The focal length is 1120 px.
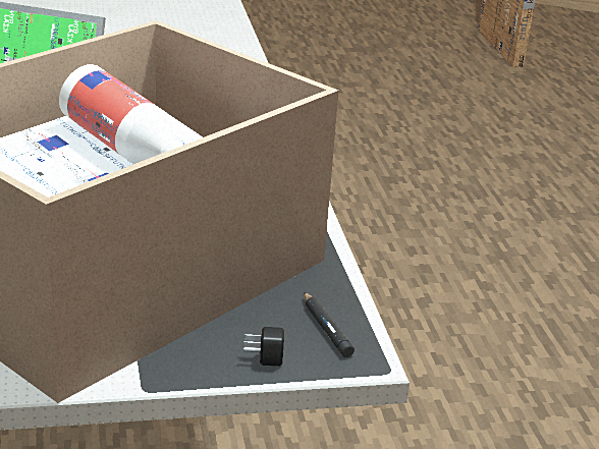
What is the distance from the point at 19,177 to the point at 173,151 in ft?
0.671

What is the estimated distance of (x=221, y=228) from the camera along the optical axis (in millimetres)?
1175

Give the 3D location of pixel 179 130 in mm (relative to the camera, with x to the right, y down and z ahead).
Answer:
(-141, -110, 1313)

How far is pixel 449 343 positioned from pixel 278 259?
1071 mm

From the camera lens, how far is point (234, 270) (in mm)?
1220

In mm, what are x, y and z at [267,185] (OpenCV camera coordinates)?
(-35, -42, 1208)

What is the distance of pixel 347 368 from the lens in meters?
1.162

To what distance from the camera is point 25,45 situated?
60.50 inches

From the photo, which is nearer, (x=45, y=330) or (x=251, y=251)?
(x=45, y=330)

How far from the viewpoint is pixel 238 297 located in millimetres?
1245

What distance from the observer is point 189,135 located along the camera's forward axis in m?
1.307

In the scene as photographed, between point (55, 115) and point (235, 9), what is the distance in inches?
34.85

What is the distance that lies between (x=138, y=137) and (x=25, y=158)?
12.8 centimetres

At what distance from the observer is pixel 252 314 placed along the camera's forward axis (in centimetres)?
123.8

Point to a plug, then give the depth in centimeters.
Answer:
[267,345], 113.9 centimeters

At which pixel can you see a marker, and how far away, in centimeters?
[329, 326], 120.2 centimeters

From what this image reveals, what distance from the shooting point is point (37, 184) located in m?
1.180

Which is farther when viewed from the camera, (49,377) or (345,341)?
(345,341)

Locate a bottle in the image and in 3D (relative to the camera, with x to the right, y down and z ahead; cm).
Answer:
(116, 114), at (-19.8, -11.9, 121.0)
